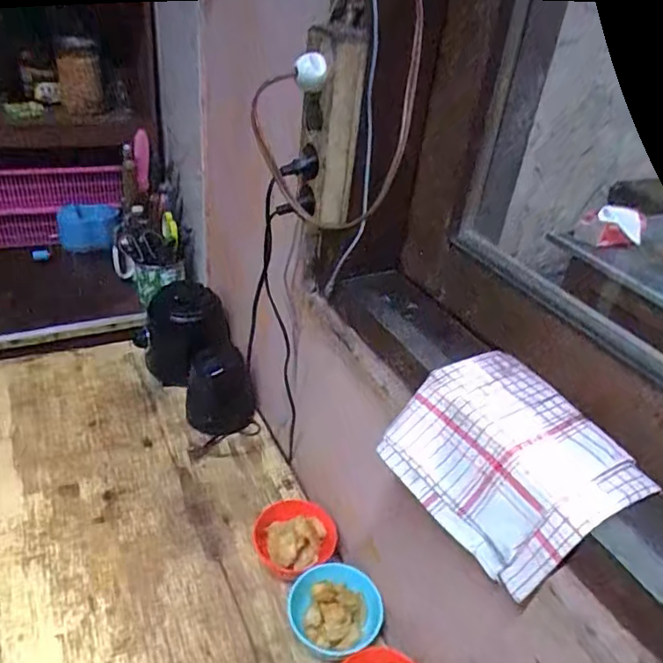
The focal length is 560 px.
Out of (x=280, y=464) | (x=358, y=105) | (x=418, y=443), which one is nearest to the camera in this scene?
(x=418, y=443)

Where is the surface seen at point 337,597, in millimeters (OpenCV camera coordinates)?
(7, 326, 691)

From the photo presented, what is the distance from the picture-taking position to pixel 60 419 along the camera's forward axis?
968 mm

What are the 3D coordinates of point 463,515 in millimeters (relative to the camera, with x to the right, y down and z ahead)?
(110, 154, 470)

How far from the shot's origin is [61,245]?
51.71 inches

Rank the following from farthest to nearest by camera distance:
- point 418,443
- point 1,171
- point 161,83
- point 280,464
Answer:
point 1,171 > point 161,83 > point 280,464 > point 418,443

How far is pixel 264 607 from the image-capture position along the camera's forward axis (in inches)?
28.27

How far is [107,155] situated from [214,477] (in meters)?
0.73

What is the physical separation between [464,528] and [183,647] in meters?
0.41

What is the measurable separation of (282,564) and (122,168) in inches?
34.08

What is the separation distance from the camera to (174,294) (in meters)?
1.00

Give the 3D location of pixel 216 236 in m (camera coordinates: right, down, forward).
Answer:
(-0.227, -0.187, 1.113)

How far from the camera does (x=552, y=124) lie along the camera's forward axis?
7.322ft

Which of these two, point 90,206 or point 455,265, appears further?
point 90,206

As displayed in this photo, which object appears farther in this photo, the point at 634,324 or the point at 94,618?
the point at 634,324

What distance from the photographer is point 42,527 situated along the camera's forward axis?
77.7 centimetres

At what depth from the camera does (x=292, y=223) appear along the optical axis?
0.65 m

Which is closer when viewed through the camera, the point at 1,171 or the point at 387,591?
the point at 387,591

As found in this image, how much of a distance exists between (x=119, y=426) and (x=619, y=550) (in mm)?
791

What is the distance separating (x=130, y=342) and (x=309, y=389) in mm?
452

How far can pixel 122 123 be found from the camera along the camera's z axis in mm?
1168

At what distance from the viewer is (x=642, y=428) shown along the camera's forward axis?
0.46m

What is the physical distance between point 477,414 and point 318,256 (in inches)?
12.07
